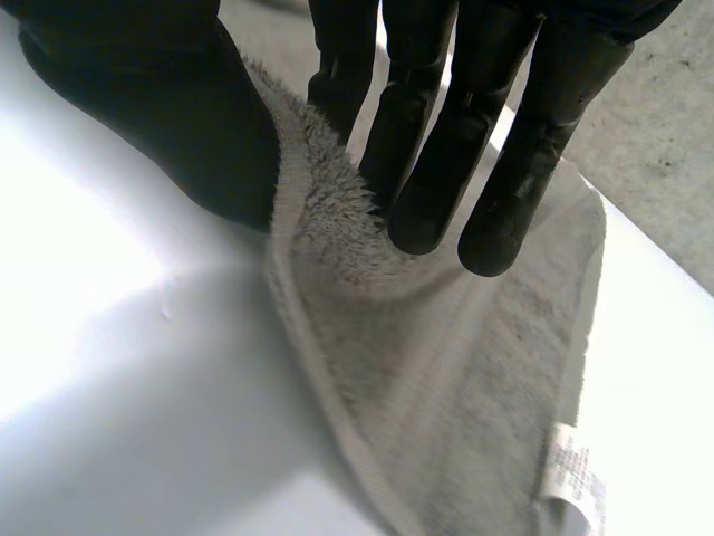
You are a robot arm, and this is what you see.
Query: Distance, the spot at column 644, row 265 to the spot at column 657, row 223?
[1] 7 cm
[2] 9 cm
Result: 2
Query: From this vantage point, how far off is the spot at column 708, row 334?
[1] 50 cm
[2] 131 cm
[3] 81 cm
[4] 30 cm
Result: 1
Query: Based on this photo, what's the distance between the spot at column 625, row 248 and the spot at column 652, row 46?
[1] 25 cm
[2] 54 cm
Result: 1
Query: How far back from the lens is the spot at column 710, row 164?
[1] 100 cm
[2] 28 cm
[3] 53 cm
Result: 3
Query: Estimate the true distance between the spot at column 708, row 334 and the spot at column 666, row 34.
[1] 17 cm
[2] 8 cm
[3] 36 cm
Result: 3
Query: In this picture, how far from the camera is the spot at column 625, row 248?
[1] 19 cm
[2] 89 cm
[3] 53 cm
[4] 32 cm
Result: 3
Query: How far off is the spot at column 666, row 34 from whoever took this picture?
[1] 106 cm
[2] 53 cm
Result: 2
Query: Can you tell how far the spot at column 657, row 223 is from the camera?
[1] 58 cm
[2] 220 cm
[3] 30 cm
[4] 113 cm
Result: 1
